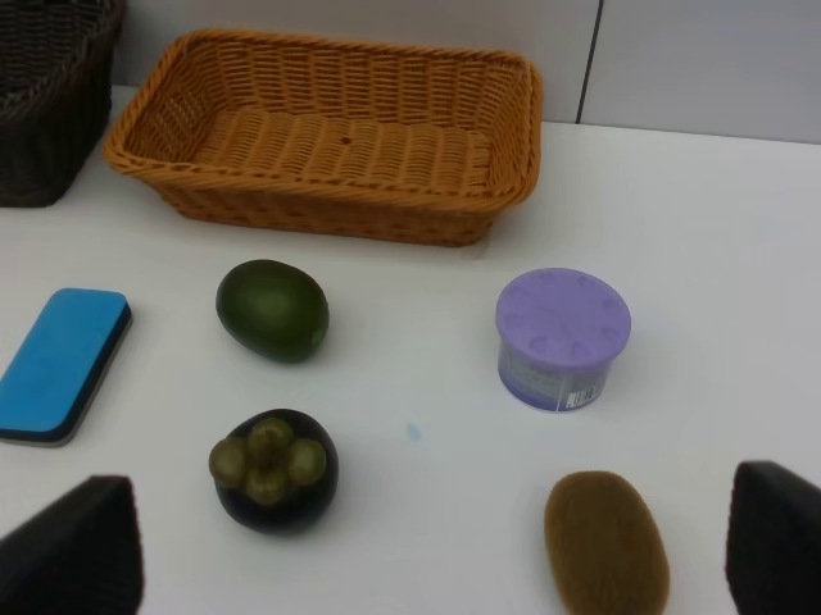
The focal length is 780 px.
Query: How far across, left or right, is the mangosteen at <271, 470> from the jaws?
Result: 6.4 cm left.
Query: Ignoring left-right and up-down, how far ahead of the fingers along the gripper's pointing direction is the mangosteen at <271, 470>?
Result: Roughly 22.0 cm.
